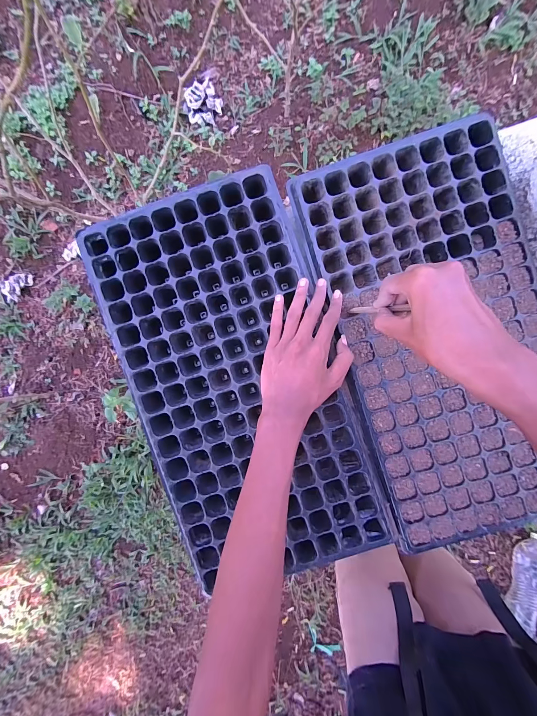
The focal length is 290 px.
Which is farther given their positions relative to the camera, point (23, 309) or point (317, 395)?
point (23, 309)

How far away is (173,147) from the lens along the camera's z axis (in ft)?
3.93

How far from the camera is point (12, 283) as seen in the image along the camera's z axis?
1217 millimetres

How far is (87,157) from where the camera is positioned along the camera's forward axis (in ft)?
3.90

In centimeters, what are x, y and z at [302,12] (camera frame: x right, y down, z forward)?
(13.3, -137.0, 115.0)

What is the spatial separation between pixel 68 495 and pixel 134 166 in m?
1.39

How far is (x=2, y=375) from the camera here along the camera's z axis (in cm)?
126.9

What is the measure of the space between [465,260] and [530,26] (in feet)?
4.84

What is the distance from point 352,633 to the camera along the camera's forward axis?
453mm

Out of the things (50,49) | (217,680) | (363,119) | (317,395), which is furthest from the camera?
(50,49)

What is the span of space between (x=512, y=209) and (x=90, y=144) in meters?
1.49

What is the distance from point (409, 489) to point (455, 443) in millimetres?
86

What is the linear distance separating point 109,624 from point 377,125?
7.434ft

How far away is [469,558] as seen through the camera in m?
1.05

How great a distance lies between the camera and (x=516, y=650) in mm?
387

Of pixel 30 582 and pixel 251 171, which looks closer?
pixel 251 171

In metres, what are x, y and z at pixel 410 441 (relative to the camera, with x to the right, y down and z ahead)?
(0.188, 0.111, 0.383)

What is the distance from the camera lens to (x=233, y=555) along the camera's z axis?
27.3cm

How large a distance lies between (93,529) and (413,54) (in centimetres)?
220.1

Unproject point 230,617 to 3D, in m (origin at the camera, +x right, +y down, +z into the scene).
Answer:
(-0.032, 0.219, 0.245)

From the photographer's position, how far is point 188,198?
380 millimetres

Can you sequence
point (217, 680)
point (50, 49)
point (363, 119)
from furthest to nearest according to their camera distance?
point (50, 49), point (363, 119), point (217, 680)

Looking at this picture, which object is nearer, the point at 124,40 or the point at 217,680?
the point at 217,680
